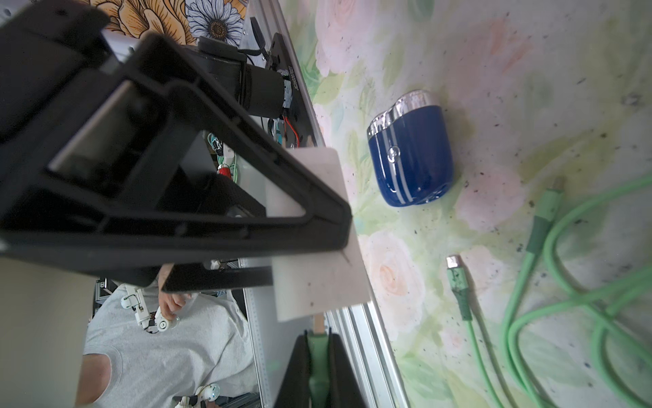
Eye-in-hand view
The distance between the lens and the surface at (383, 237) is 22 centimetres.
The distance between the lens and the surface at (143, 27) is 49 centimetres.
The distance between the lens and the surface at (76, 97) is 6 centimetres.
The distance between the lens and the surface at (505, 267) is 14 centimetres.
The distance between the lens and the surface at (122, 92) is 7 centimetres.
The distance between the lens and the surface at (85, 31) is 8 centimetres.
